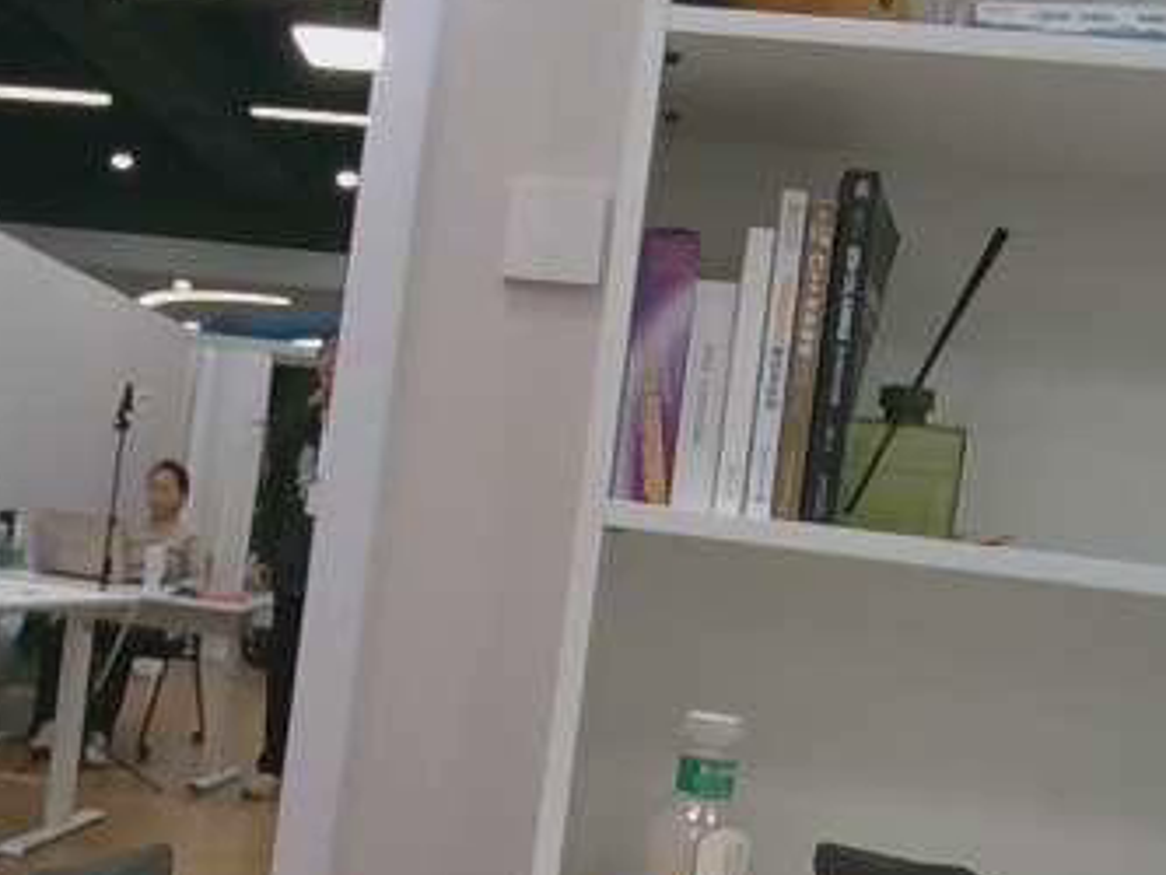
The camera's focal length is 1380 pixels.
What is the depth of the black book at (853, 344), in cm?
98.5
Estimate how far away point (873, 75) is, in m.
0.981
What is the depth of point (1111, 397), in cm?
112.6
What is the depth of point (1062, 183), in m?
1.130
